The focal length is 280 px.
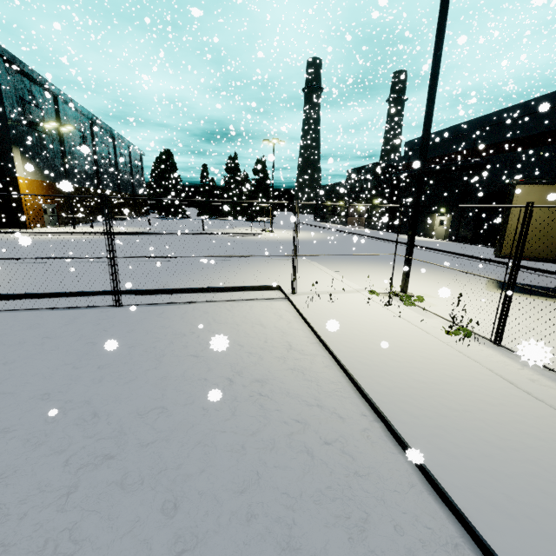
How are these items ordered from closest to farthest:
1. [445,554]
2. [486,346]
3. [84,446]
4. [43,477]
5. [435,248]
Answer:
[445,554] < [43,477] < [84,446] < [486,346] < [435,248]

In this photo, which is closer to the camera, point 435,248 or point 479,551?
point 479,551

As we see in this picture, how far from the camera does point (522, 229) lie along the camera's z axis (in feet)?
18.4

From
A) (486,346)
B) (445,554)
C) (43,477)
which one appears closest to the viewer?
(445,554)

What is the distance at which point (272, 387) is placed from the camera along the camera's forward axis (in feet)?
14.8

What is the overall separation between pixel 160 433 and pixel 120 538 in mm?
1164

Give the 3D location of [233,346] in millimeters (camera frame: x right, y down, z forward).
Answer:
(-942, 1436, 5855)

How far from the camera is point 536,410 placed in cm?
396

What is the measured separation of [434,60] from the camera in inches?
316

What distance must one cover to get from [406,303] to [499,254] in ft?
16.9

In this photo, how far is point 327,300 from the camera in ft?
28.0

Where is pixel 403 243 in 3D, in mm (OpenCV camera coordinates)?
(11268, -3080, 24953)

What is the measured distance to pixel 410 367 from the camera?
4973 millimetres

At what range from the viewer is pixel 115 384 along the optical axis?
452 centimetres

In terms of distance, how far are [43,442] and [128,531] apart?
1785mm

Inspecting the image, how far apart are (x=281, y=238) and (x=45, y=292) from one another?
21292 mm

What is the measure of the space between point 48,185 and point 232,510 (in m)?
41.1

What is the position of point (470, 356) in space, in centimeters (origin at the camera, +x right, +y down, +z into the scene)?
(369, 151, 533)

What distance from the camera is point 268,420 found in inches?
151

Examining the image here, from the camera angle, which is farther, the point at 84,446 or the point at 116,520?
the point at 84,446

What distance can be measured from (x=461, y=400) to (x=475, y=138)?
29560mm

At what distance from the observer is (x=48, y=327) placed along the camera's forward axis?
6.51 m
